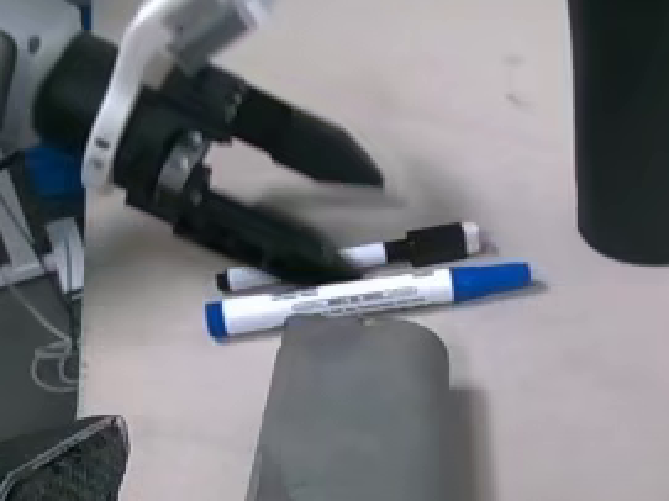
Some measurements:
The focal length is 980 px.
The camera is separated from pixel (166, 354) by 378 mm.
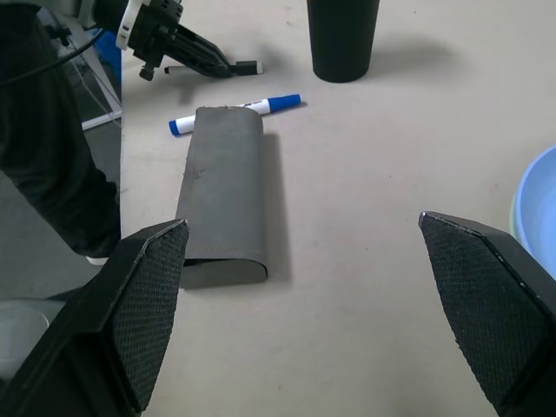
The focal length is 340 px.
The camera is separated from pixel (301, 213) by 255 mm.
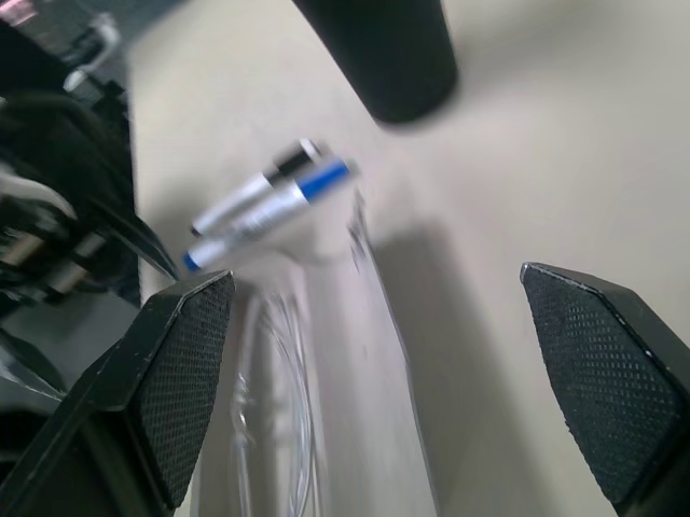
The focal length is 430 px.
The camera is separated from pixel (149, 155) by 433 mm.
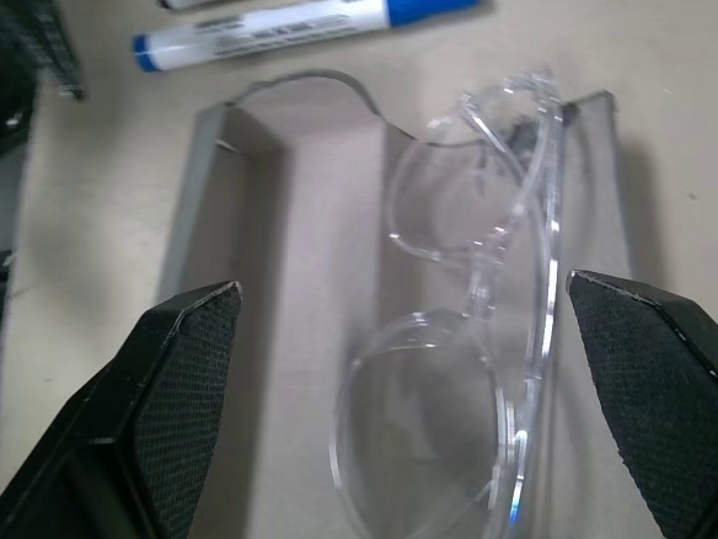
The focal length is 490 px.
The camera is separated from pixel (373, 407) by 134 mm.
